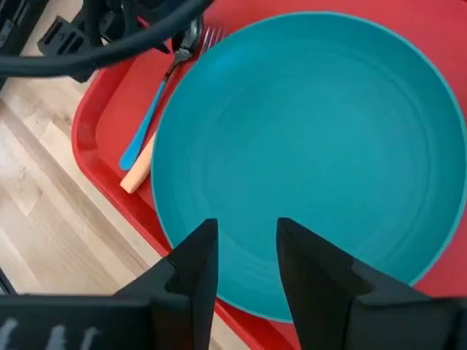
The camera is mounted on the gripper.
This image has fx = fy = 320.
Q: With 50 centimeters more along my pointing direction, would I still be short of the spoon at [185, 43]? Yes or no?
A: No
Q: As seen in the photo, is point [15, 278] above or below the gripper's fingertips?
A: Below
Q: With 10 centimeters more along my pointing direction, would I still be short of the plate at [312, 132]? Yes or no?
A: Yes
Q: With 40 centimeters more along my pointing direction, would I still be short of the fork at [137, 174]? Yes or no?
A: No
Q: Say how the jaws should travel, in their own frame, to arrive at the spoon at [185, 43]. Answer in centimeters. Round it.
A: 4 centimeters left / 7 centimeters up / 27 centimeters forward
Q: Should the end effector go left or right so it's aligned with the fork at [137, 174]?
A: Left
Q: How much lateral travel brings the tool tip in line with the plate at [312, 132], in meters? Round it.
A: 0.08 meters right
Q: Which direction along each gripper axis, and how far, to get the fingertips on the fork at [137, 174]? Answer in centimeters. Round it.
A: 10 centimeters left / 7 centimeters down / 23 centimeters forward
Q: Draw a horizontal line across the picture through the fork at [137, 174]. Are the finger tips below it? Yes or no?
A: Yes
